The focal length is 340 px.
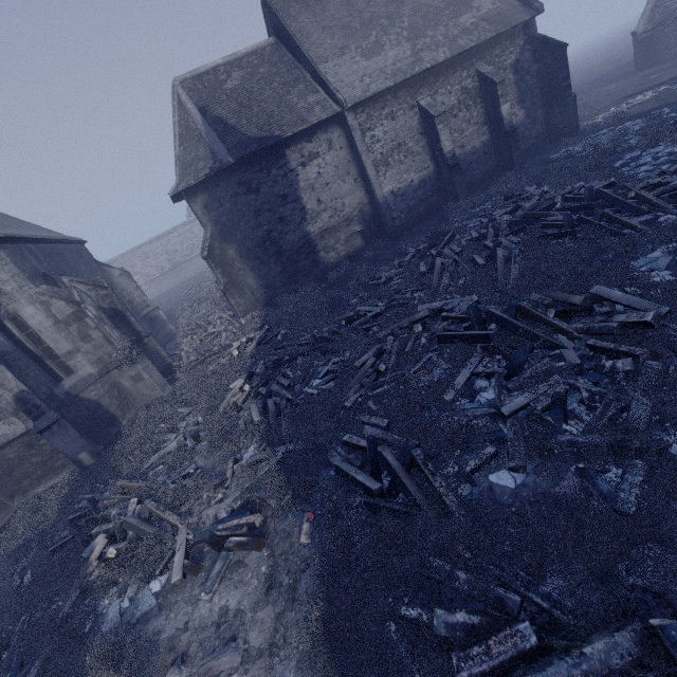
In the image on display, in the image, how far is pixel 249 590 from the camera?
17.5ft

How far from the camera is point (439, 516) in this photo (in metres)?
4.56

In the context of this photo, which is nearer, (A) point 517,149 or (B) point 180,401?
(B) point 180,401

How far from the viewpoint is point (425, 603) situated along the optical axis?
393 centimetres

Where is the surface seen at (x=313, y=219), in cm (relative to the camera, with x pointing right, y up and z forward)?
(-131, 628, 1788)

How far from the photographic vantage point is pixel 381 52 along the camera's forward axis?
17.4 meters

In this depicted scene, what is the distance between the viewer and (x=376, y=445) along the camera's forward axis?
236 inches

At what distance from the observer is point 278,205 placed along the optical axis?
17.0 metres

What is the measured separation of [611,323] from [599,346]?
54 cm

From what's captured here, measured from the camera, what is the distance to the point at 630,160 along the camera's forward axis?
44.0 ft

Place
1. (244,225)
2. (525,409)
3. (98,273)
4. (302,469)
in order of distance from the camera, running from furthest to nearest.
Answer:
(98,273) → (244,225) → (302,469) → (525,409)

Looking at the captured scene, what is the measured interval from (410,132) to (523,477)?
18.6 metres

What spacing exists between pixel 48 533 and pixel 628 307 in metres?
14.3

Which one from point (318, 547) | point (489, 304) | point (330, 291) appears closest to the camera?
point (318, 547)

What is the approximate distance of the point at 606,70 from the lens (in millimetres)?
43062

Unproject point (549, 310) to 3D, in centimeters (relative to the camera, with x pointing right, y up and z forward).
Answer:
(434, 58, 696)

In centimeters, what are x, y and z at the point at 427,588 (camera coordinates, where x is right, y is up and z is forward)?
(114, -320, 433)

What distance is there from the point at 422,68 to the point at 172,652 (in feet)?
75.2

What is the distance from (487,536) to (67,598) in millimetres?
8041

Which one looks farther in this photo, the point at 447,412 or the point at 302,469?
the point at 302,469

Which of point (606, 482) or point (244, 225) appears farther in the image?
point (244, 225)

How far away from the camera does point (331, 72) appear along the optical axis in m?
16.8

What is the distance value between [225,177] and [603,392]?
662 inches
